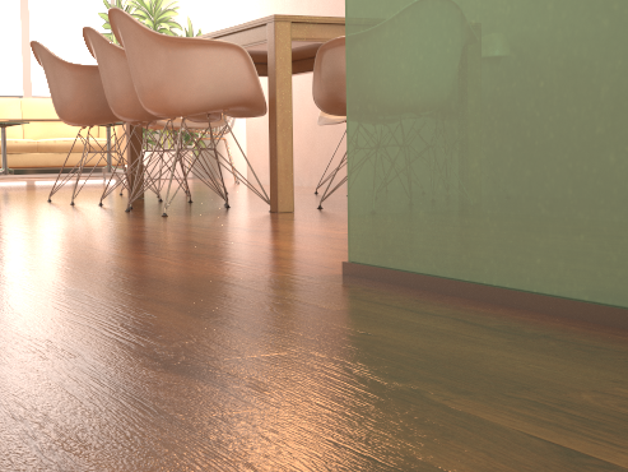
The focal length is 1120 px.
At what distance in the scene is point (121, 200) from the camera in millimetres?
6161

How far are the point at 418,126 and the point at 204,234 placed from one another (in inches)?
62.5

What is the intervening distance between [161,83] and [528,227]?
3079 mm

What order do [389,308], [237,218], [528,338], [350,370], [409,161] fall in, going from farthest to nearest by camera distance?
[237,218] → [409,161] → [389,308] → [528,338] → [350,370]

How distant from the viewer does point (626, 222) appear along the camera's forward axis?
61.0 inches

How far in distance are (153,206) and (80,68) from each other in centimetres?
87

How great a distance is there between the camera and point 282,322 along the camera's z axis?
1.65 metres

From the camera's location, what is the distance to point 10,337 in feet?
5.05

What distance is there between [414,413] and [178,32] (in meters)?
11.9

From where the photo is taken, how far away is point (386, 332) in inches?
60.8

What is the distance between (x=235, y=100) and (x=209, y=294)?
2.81 m

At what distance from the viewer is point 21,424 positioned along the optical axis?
3.40 feet

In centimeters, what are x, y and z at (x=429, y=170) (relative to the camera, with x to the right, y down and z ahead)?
(20, -11, 198)

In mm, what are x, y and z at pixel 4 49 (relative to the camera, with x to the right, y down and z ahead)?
(-3374, -2033, 12192)

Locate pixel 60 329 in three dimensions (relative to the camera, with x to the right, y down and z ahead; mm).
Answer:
(-363, 134, 1600)

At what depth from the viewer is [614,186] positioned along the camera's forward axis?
1566mm

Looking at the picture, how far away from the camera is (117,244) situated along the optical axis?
124 inches

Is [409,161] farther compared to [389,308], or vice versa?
[409,161]

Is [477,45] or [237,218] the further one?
[237,218]

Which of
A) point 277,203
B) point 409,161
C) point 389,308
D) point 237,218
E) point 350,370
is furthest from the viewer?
point 277,203

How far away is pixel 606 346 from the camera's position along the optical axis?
4.64 ft

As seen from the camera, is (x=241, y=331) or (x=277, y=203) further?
(x=277, y=203)

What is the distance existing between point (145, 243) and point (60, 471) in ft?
7.60
